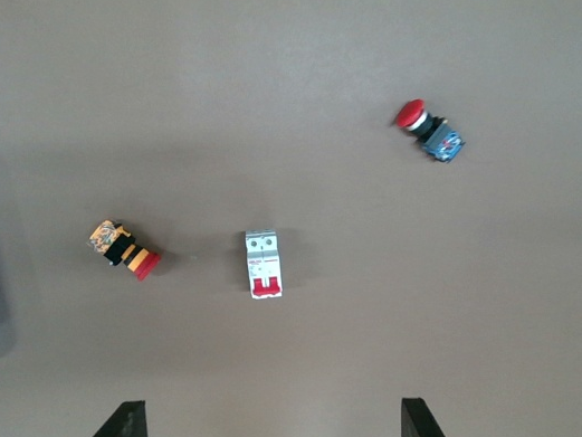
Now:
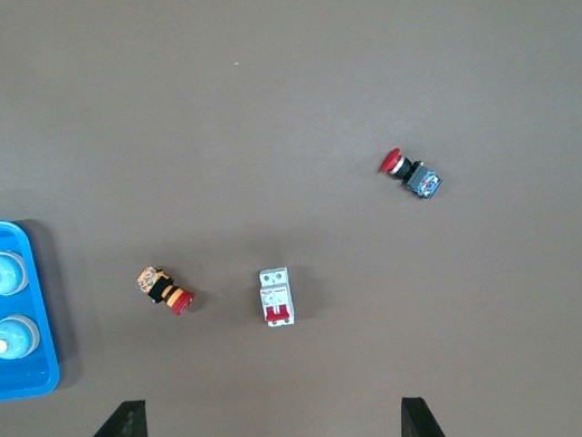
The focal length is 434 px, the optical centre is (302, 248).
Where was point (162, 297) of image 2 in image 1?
[122, 259]
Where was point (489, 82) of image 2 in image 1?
[531, 29]
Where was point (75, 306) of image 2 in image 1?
[5, 263]
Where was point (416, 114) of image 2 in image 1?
[444, 59]
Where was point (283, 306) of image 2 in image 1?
[273, 279]
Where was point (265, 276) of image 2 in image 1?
[252, 241]
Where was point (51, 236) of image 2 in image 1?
out of view
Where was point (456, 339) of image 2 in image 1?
[449, 315]
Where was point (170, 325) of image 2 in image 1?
[131, 291]
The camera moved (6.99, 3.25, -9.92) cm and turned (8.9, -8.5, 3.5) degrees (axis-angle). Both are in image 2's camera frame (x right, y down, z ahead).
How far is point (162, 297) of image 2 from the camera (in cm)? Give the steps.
In image 1: (122, 259)
Lens distortion: small
Without the rotation = (122, 259) rotated by (-8.9, 8.5, -3.5) degrees = (194, 334)
Parallax in y = 334 − 297 = 37 px
Pixels from centre = 334 − 248 = 86 px
Depth = (focal length × move down − pixels from centre × move ahead) ÷ parallax = (434 × 3.25 − 86 × (-9.92)) ÷ 37 = (1410.5 − (-853.12)) ÷ 37 = 2263.62 ÷ 37 = 61.2 cm
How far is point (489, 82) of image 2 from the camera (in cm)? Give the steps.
In image 1: (531, 29)
Lens distortion: small
Without the rotation = (531, 29) rotated by (-8.9, 8.5, -3.5) degrees = (588, 77)
Parallax in x = 588 − 489 = 99 px
Pixels from centre = 588 − 302 = 286 px
Depth = (focal length × move right − pixels from centre × move ahead) ÷ parallax = (434 × 6.99 − 286 × (-9.92)) ÷ 99 = (3033.66 − (-2837.12)) ÷ 99 = 5870.78 ÷ 99 = 59.3 cm
